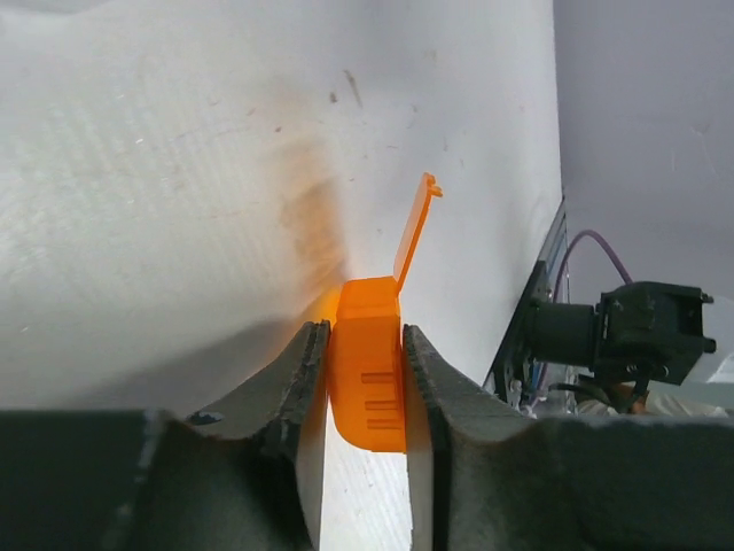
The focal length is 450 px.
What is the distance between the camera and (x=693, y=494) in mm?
30

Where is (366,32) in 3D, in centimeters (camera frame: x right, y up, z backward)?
(0.0, 10.4, -18.8)

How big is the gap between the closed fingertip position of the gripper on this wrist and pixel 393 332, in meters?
0.01

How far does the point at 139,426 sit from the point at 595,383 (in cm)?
45.5

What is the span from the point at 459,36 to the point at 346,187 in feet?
0.54

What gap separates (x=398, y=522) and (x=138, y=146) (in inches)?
8.47

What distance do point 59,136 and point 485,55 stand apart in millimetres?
305

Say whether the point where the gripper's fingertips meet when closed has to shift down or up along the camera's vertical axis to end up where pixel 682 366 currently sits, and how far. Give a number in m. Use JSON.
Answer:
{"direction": "down", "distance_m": 0.054}

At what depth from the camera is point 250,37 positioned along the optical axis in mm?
134

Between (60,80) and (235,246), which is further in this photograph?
(235,246)

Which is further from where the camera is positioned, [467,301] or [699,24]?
[699,24]

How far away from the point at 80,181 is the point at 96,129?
0.01 meters

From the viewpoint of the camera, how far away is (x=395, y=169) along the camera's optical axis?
0.701 feet

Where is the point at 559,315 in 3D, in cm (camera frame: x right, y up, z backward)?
(18.5, -3.4, -43.3)

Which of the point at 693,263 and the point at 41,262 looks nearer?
the point at 41,262

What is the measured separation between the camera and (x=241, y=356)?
5.35 inches

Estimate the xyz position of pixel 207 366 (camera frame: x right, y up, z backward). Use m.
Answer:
(-0.045, -0.024, -0.125)

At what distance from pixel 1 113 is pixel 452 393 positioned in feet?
0.33

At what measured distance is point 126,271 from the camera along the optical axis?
0.10 meters

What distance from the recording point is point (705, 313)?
0.37m

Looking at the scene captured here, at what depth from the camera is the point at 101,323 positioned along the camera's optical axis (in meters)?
0.10

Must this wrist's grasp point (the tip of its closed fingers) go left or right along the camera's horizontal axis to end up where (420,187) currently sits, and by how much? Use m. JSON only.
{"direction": "right", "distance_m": 0.025}

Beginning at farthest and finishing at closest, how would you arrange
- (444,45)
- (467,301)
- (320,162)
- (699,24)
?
(699,24) > (467,301) > (444,45) > (320,162)

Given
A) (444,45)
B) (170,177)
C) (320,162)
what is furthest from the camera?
(444,45)

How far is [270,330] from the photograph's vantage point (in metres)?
0.15

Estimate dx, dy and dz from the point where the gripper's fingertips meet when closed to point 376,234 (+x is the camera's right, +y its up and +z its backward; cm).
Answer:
(0.4, 3.8, -5.2)

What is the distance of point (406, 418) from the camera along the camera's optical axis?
0.12m
